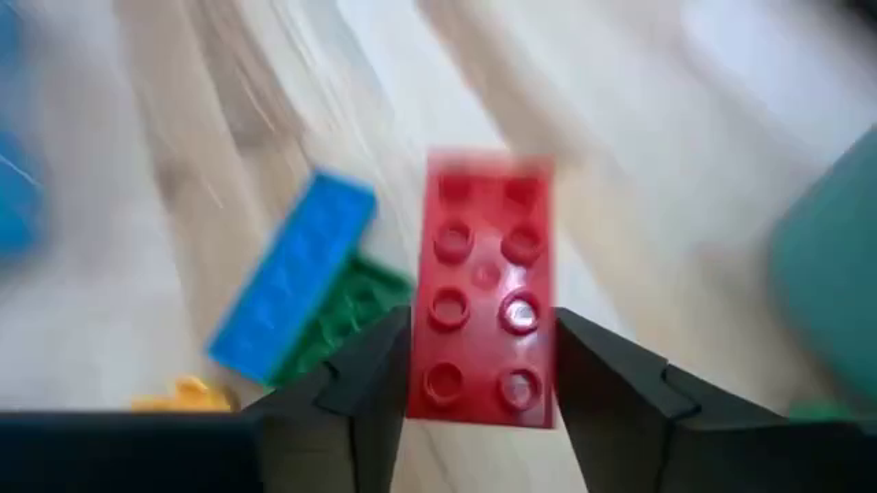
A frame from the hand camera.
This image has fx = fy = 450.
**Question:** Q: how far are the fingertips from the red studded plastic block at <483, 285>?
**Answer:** 11 mm.

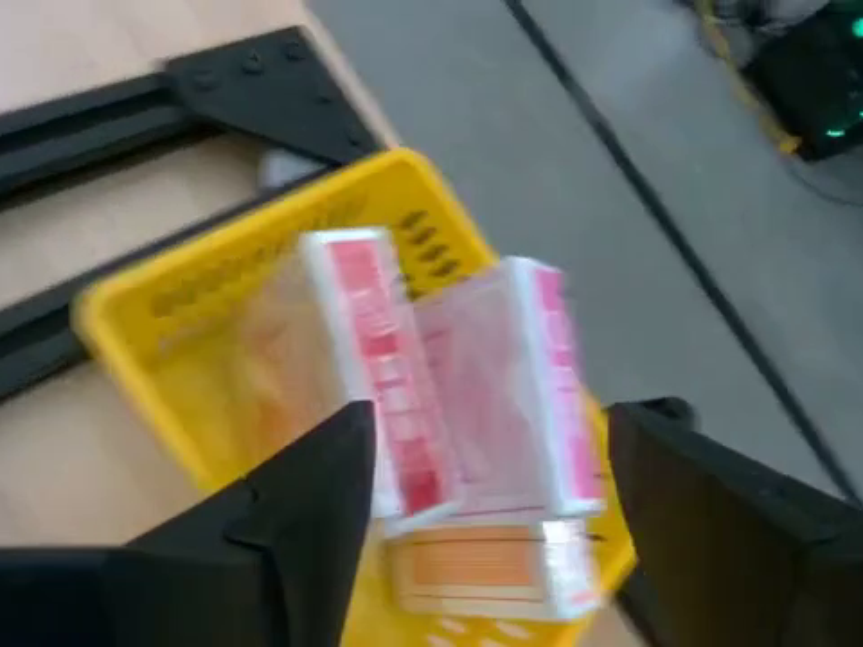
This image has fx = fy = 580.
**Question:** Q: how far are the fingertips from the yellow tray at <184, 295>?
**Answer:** 108 mm.

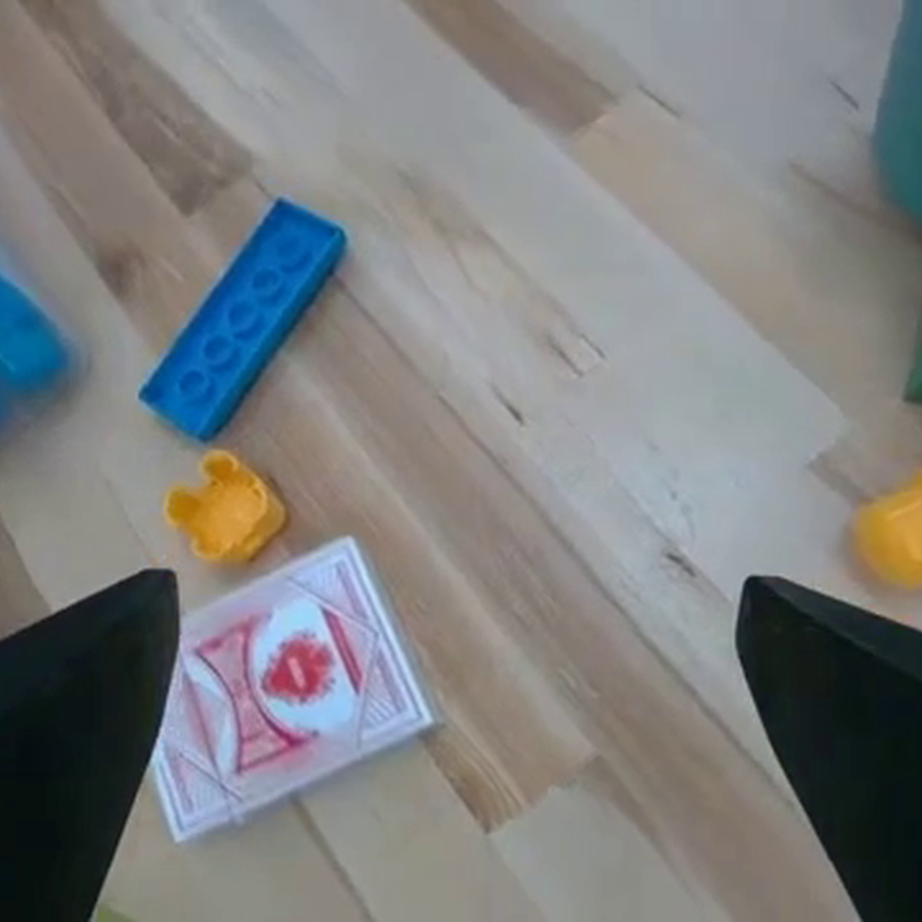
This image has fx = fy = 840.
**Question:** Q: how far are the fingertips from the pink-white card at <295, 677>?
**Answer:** 170 mm.

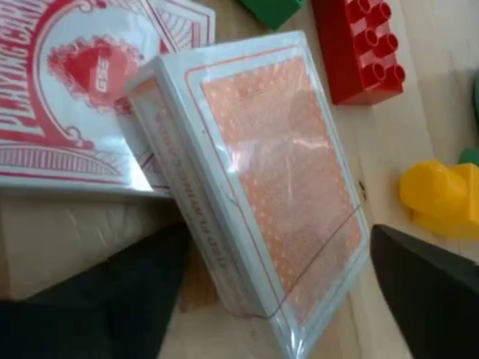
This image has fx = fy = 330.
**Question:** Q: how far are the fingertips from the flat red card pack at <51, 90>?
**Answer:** 77 mm.

